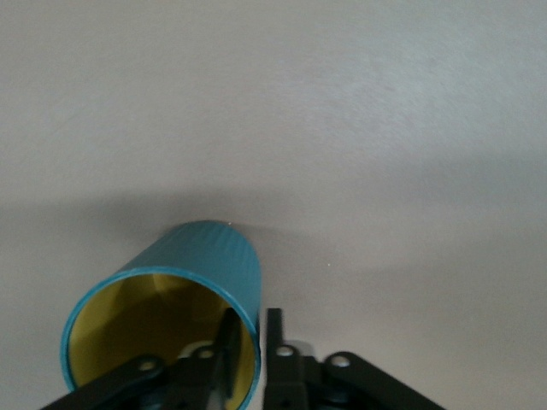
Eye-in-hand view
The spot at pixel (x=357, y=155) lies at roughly 21.0 cm from the camera.
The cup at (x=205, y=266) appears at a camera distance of 14.4 cm.
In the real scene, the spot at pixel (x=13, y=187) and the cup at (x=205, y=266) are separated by 15.8 cm, point to point.
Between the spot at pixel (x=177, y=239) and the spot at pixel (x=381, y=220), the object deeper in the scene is the spot at pixel (x=381, y=220).
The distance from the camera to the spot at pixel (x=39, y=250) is 21.8 cm.
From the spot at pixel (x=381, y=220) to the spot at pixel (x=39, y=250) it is 22.7 cm.
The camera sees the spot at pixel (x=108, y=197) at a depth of 21.2 cm.
